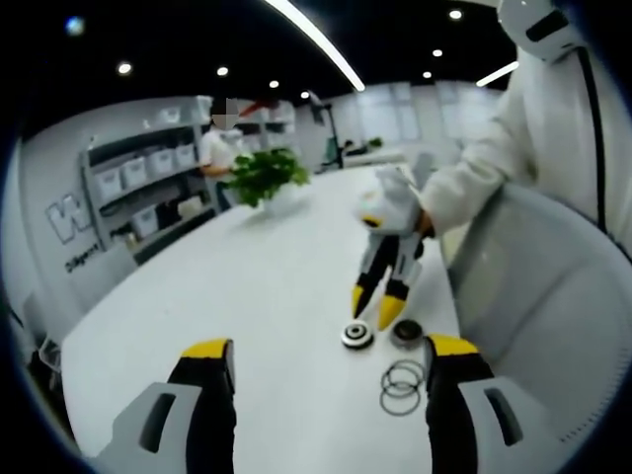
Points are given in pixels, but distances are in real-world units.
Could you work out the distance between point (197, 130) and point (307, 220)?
218.2 centimeters
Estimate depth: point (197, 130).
187.8 centimeters
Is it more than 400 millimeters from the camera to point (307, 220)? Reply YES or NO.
YES
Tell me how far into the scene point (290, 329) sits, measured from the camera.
30.5 centimeters
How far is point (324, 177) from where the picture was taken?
167.9 centimeters
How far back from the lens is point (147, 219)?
166.2 centimeters
